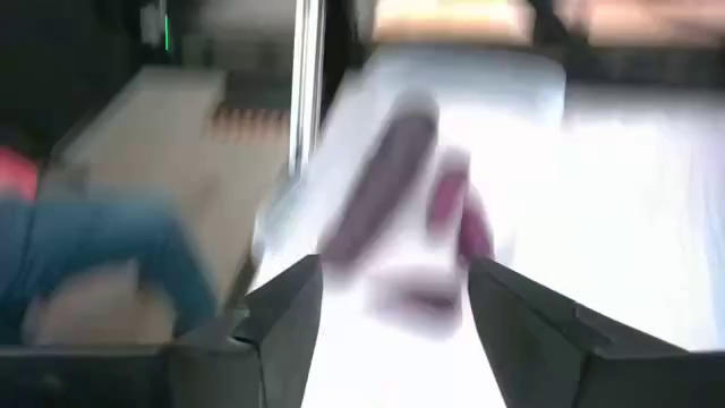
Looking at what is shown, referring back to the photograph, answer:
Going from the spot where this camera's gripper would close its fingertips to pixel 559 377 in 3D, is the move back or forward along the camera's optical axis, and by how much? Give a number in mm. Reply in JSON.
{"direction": "back", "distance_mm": 44}

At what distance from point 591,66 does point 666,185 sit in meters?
0.106

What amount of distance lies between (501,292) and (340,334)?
153mm

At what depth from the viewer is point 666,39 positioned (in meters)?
0.336

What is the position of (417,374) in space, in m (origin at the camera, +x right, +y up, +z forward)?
(0.030, -0.093, 0.201)

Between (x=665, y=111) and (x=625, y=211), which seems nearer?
(x=625, y=211)

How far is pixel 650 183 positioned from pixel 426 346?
0.664 feet

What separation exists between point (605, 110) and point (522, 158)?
95mm

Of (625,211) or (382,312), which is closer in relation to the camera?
(382,312)

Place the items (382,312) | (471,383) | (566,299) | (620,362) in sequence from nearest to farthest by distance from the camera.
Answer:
(620,362) → (566,299) → (471,383) → (382,312)

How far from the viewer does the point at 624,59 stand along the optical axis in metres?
0.318

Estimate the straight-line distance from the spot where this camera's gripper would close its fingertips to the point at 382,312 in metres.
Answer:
0.123

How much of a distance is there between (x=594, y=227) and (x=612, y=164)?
2.53 inches

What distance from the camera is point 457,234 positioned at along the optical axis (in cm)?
24.7

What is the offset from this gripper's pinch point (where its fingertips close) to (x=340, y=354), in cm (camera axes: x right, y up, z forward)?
(-2.4, -6.8, 10.4)

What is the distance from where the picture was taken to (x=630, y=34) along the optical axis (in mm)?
351

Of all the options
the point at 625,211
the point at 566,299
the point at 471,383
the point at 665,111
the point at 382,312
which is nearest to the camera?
the point at 566,299

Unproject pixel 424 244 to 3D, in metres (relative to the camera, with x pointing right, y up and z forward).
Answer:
(0.041, -0.026, 0.245)

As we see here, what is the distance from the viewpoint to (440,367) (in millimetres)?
202

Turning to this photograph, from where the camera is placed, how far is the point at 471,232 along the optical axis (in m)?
0.248

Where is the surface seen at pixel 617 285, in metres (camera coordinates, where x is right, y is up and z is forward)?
(0.153, -0.048, 0.218)

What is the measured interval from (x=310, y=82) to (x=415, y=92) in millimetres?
79

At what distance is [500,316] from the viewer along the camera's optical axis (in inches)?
3.39

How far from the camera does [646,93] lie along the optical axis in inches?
11.64

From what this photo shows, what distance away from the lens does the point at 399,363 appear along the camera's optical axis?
206 mm

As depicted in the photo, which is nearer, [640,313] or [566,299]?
[566,299]

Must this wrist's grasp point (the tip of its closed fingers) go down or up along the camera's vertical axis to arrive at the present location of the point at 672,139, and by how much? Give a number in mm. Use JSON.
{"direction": "up", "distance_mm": 70}
